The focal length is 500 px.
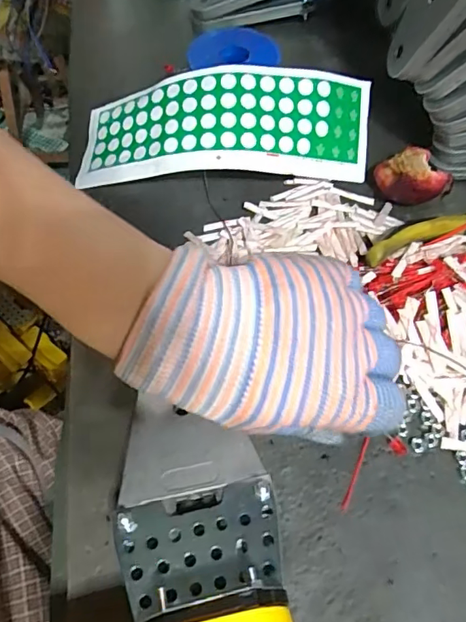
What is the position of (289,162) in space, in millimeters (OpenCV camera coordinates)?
(38, -100, 333)

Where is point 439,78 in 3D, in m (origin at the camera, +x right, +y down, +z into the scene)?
(0.129, -0.145, 0.307)

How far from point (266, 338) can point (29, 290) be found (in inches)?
3.88

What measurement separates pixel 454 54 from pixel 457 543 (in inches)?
10.50

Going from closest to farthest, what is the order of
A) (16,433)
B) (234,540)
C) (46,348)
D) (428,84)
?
(234,540), (428,84), (16,433), (46,348)

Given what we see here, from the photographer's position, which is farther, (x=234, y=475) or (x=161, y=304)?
(x=234, y=475)

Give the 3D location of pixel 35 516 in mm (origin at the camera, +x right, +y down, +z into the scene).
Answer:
(-144, 149, 372)

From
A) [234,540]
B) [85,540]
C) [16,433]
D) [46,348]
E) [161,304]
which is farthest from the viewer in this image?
[46,348]

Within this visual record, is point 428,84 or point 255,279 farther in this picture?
point 428,84

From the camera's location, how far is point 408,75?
30.8 centimetres

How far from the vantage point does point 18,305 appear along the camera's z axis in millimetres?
990

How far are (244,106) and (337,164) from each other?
7.6cm

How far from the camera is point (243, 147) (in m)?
0.321

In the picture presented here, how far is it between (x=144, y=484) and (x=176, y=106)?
0.778ft

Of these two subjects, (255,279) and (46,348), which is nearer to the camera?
(255,279)

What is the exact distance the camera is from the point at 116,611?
222 mm

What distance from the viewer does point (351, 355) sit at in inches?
7.91

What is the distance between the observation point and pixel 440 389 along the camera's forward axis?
26.9 cm

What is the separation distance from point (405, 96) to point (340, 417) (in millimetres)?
351

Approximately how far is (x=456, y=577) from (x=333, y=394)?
0.377 feet

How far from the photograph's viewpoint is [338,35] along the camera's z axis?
1.485 feet

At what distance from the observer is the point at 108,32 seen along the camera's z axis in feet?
1.613

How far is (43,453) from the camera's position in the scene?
40.6 cm
